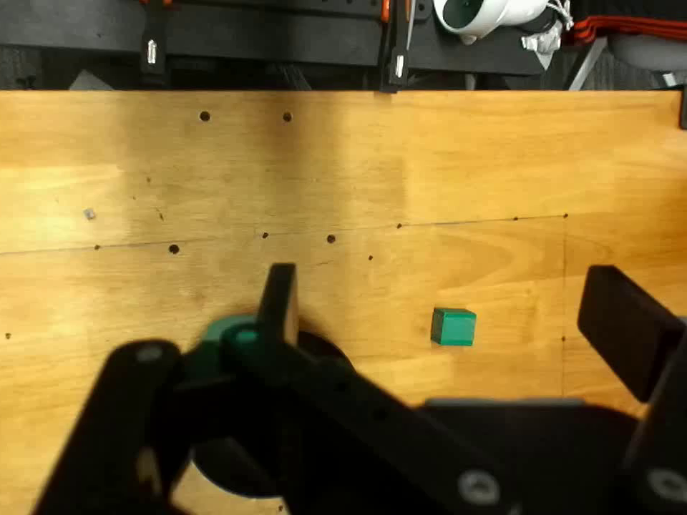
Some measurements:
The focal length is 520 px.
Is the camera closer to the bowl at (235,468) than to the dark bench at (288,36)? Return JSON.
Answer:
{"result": true}
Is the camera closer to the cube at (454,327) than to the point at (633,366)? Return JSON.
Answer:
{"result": false}
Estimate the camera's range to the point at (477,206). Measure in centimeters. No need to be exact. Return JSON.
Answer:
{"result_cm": 64}
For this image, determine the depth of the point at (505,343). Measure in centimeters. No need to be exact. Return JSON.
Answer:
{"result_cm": 67}
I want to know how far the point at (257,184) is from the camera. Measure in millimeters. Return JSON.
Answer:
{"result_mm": 575}
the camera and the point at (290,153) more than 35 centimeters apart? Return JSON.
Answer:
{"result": true}
